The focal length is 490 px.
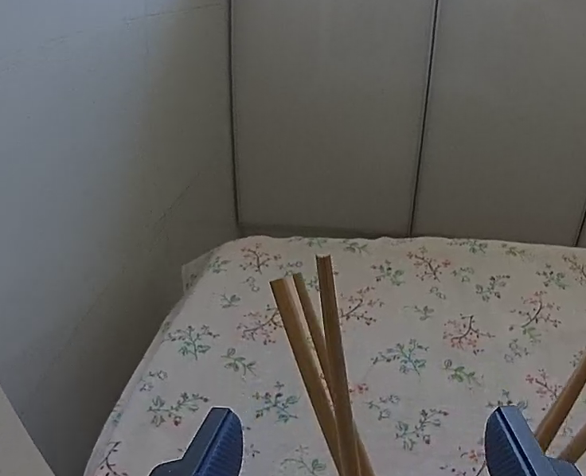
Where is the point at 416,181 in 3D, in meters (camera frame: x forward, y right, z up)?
(1.038, 0.265, 0.124)

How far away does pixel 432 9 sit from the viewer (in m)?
0.854

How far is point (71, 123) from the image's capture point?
0.484 metres

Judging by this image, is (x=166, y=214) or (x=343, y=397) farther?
(x=166, y=214)

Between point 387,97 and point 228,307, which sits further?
point 387,97

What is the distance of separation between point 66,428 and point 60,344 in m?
0.097

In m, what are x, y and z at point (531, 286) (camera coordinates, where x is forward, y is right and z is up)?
(0.520, 0.275, -0.053)

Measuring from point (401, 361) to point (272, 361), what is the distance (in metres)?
0.120

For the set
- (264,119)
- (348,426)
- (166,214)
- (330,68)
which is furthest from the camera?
(264,119)

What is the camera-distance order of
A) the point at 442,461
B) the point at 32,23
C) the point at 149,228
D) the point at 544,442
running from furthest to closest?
the point at 149,228, the point at 32,23, the point at 442,461, the point at 544,442

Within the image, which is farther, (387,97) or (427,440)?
(387,97)

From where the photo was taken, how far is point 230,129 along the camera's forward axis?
3.437ft

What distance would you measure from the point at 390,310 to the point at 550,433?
0.330 m

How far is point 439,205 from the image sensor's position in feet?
3.451

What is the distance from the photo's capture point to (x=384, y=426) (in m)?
0.374

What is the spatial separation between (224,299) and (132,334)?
8.75 inches

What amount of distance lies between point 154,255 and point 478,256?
0.465 metres

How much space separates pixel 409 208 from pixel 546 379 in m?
0.694

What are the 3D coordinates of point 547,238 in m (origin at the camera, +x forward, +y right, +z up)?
(1.039, 0.590, 0.009)

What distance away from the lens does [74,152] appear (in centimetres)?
49.7

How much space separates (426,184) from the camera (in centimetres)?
103.5

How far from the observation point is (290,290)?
20.8 cm

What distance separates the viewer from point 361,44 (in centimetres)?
91.5
